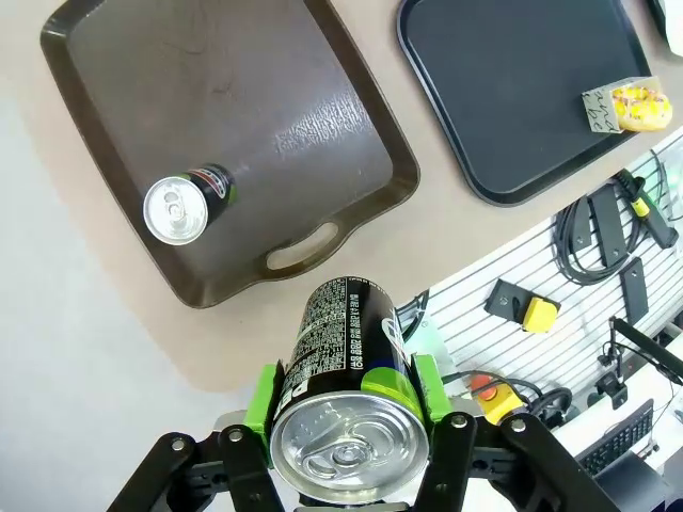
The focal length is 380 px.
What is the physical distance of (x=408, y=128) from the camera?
0.379 meters

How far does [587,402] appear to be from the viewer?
0.745m

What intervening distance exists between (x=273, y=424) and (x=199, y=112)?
0.341 metres

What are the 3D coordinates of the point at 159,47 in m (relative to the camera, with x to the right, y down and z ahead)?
(-0.195, -0.235, 0.314)

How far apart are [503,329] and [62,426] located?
2.551 ft

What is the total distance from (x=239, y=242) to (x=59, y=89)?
27.2cm

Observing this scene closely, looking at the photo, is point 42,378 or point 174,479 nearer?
point 174,479

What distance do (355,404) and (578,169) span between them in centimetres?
44.3

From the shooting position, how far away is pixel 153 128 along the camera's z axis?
0.343m

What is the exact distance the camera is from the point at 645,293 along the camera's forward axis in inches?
26.67

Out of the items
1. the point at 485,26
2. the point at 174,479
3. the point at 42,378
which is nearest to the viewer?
the point at 174,479

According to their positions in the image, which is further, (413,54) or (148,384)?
(148,384)

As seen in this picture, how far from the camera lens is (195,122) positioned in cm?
34.8

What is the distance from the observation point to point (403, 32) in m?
0.336

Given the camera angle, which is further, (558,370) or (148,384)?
(558,370)

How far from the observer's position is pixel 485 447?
0.099 meters

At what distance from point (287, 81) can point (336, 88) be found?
49mm

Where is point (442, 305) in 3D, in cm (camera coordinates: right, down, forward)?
(15.4, 4.9, 62.2)

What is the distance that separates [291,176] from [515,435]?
336 millimetres

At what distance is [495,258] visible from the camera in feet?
1.989

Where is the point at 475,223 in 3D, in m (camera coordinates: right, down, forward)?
(0.145, -0.060, 0.424)

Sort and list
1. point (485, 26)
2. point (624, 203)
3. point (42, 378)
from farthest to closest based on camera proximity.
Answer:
1. point (624, 203)
2. point (42, 378)
3. point (485, 26)

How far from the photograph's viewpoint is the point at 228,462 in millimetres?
91
